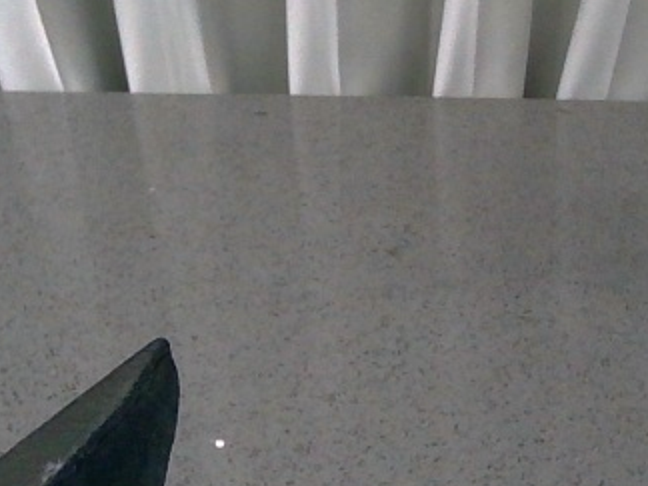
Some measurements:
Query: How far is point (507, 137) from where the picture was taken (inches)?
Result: I'd say 26.5 inches.
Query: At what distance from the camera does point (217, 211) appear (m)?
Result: It's roughly 0.597 meters from the lens.
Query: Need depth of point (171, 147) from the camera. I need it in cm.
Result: 68.1 centimeters from the camera.
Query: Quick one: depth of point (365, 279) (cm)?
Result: It's 52.2 centimeters away.
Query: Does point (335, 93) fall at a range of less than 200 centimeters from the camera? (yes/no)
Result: yes
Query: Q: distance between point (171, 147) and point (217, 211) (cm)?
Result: Around 11.2 centimeters.
